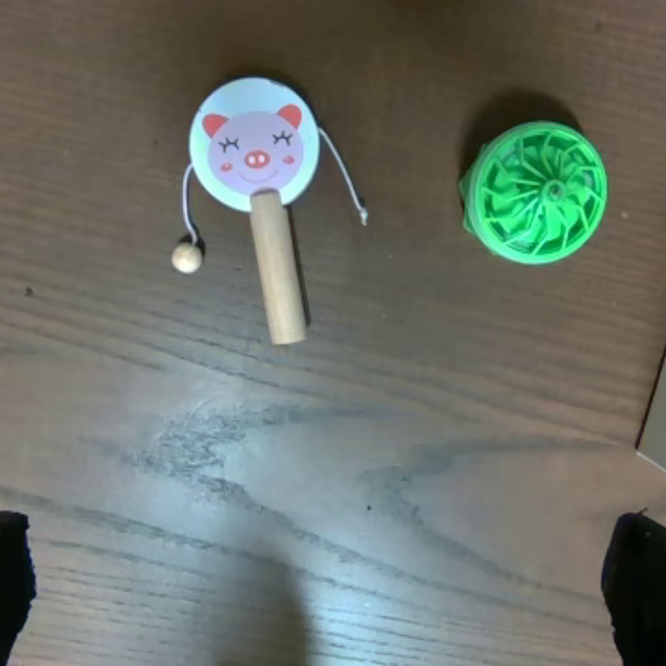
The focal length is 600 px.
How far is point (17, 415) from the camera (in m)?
0.26
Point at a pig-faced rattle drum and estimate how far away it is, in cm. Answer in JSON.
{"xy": [254, 130], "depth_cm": 22.8}
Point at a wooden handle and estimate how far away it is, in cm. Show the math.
Position in the image: (271, 215)
Edge pixels: (265, 193), (290, 343)
Span in the image = sqrt((290 - 265)^2 + (343 - 193)^2) = 152 px
True span: about 5.9 cm
Distance from the camera = focal length * true span / span in the image = 600 * 5.9 / 152 = 23.3 cm
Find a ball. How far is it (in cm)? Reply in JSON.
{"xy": [187, 256], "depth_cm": 23.9}
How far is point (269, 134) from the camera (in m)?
0.23
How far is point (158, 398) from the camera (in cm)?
25.7
